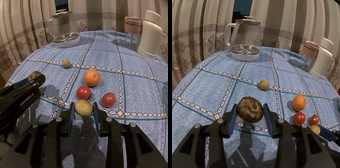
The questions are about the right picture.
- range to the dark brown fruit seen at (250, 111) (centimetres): 10.6
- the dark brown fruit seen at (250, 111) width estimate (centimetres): 4.2
